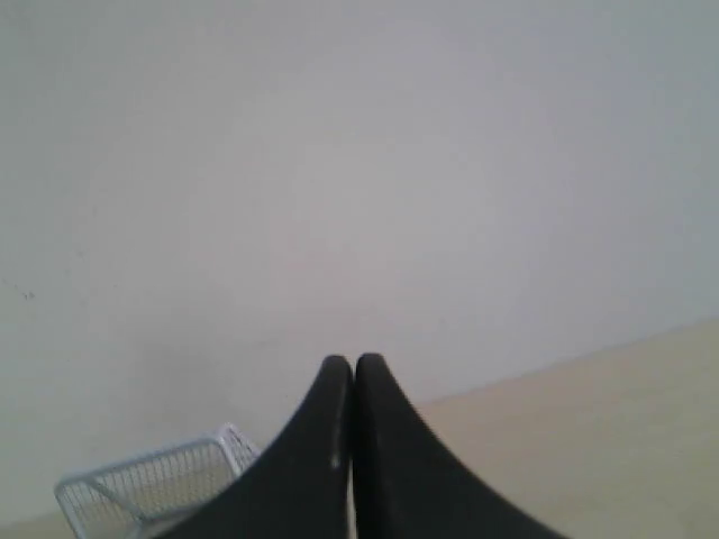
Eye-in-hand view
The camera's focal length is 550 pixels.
Query: How far into the scene is the goal located at (x=146, y=478), counting from the camera?
Result: about 74.5 centimeters
Query: The goal located at (x=146, y=478) from the spot at (x=473, y=134), distance?
Result: about 61.5 centimeters
Query: What distance is there between the spot at (x=253, y=69) and the spot at (x=454, y=127)?
Result: about 24.9 centimeters
Query: how far the spot at (x=451, y=212) from the spot at (x=264, y=376)
Result: about 32.9 centimeters
Query: what depth is the spot at (x=78, y=201) at
Result: about 72.0 centimeters
Query: Give the depth of the spot at (x=264, y=376) relative to the camera.
Result: about 74.4 centimeters
Query: How far into the scene is the spot at (x=445, y=224), counting from the camera?
Result: about 67.7 centimeters
Query: Find the depth of the spot at (x=454, y=127).
Result: about 65.3 centimeters
